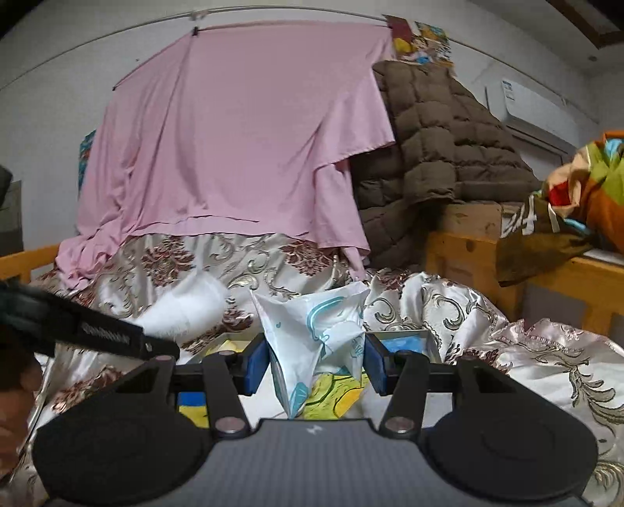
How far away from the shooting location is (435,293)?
0.47 meters

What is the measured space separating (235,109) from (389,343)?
1.00m

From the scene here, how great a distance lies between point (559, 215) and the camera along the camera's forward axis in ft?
0.99

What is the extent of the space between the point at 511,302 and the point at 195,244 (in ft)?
2.37

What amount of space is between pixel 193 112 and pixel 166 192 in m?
0.33

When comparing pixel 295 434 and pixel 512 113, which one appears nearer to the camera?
pixel 295 434

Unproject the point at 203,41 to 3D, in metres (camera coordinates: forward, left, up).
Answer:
(0.896, 0.489, 1.003)

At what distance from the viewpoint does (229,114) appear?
95.4 centimetres

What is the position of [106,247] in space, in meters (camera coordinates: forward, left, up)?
(0.761, 0.681, 0.078)

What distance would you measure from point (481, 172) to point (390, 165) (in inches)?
9.90

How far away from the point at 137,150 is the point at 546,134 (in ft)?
6.78

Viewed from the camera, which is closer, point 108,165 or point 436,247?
point 436,247

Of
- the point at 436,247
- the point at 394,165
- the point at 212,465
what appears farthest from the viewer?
the point at 394,165

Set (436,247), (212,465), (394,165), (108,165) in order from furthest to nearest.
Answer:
(108,165), (394,165), (436,247), (212,465)

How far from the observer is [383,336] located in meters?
0.43

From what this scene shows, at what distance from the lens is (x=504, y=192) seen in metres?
0.59

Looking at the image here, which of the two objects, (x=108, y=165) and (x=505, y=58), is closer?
(x=108, y=165)

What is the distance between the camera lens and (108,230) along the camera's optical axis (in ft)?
2.72

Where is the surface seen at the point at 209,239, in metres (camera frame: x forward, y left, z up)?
(0.722, 0.278, 0.082)

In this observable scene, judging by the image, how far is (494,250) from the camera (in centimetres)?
44.4

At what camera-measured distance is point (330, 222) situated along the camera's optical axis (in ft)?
2.47

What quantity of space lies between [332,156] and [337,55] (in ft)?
2.10

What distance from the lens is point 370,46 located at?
98.5 cm
